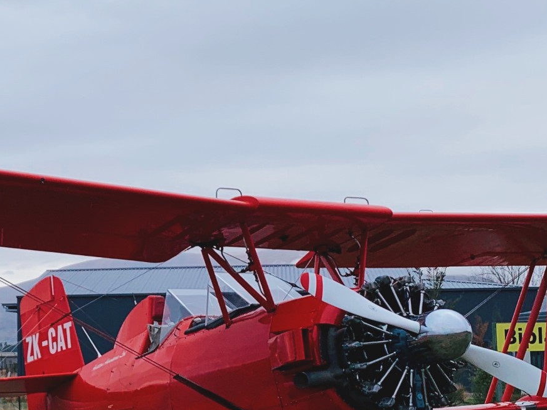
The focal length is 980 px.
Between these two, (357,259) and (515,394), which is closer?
(357,259)

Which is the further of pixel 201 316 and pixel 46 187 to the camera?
pixel 201 316

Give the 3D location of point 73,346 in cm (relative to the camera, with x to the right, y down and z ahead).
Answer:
(-263, 186, 1255)

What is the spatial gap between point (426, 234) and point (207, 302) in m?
2.38

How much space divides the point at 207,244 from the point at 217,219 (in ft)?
1.92

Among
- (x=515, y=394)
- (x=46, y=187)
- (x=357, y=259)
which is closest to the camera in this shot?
(x=46, y=187)

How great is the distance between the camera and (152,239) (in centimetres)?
958

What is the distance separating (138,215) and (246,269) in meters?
1.11

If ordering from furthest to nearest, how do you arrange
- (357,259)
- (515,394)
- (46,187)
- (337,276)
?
(515,394), (357,259), (337,276), (46,187)

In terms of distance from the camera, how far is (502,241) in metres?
11.0

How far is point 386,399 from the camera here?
7.92 m

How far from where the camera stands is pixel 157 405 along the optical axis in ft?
32.2

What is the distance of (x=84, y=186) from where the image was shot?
7974 mm

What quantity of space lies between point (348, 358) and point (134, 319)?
11.8 ft

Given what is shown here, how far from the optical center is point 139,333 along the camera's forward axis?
414 inches

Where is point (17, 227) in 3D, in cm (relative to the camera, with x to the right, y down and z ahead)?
(-245, 22, 916)

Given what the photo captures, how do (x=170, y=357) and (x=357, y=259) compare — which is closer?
(x=170, y=357)

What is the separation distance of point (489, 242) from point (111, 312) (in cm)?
2859

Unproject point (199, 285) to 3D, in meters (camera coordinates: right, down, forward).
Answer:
(-3.27, 3.57, 43.02)

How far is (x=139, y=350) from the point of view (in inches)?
409

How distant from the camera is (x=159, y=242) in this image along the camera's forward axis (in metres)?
9.66

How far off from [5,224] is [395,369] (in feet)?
12.6

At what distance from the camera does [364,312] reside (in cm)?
769
